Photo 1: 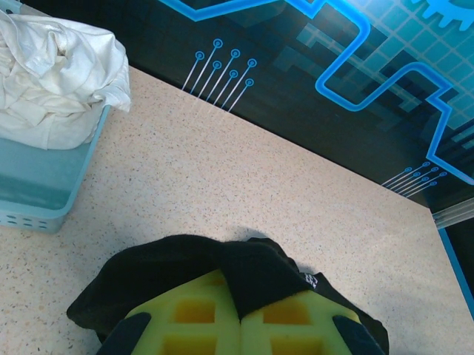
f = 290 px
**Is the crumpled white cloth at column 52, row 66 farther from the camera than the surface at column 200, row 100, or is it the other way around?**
the surface at column 200, row 100

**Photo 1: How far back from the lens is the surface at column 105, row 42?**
approximately 407mm

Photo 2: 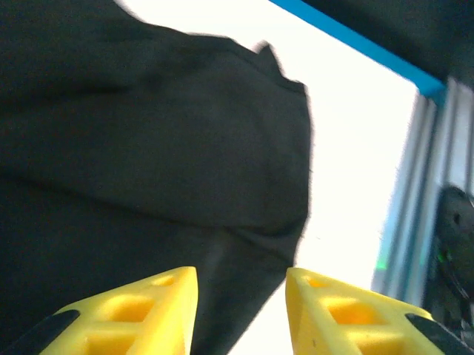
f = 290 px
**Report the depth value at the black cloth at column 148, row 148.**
approximately 242mm

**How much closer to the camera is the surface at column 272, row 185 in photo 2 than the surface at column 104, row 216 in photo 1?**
117mm

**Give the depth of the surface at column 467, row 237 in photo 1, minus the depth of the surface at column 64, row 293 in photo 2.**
666mm

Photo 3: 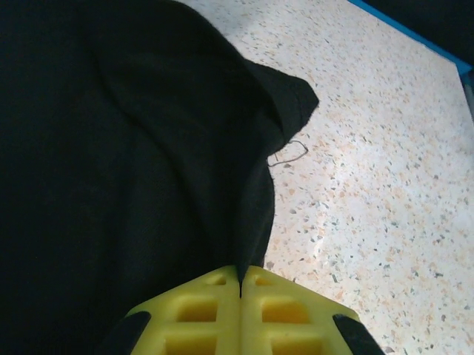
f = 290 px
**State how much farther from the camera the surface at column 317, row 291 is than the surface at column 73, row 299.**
approximately 29mm

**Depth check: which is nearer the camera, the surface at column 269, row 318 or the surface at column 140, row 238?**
the surface at column 269, row 318

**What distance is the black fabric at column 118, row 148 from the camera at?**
approximately 121mm

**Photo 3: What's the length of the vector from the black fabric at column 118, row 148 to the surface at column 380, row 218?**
approximately 135mm

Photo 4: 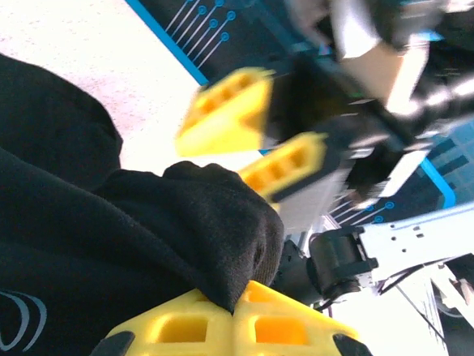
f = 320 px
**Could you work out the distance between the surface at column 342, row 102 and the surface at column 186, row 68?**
approximately 601mm

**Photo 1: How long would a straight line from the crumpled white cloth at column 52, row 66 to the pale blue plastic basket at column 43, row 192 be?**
approximately 160mm

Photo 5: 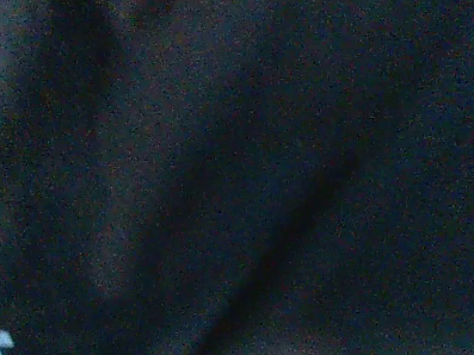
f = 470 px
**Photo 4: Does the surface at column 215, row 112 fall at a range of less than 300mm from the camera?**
yes

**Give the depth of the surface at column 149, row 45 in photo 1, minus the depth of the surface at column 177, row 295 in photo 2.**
457mm

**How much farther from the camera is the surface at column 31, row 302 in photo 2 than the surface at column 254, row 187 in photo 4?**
33mm

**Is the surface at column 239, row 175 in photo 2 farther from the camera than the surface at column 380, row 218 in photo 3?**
yes

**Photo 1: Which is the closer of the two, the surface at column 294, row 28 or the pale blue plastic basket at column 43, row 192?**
the pale blue plastic basket at column 43, row 192

